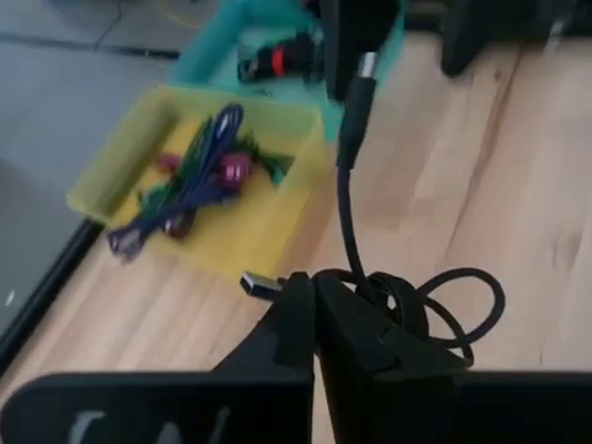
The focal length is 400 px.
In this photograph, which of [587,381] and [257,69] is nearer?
[587,381]

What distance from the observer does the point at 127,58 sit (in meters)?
2.42

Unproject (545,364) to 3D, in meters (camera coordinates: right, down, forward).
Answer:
(0.181, 0.103, 0.294)

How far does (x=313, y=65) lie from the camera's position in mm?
507

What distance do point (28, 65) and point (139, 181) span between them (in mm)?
3025

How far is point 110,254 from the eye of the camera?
47.0 cm

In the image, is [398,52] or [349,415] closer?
[349,415]

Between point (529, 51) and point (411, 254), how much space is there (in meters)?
0.27

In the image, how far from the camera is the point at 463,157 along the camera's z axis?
39.7 centimetres

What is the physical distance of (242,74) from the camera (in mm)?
541

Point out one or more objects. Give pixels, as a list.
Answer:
- black USB cable (424, 310)

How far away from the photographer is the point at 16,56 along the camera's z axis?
2904 mm

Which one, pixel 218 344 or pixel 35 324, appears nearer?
pixel 218 344

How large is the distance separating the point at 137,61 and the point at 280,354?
268.1 cm

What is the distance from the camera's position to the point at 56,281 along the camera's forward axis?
1.518 feet

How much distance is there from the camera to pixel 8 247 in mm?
1886

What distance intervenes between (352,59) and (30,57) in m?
3.49

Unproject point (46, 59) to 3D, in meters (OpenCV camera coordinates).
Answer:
(-1.771, -1.150, 2.746)
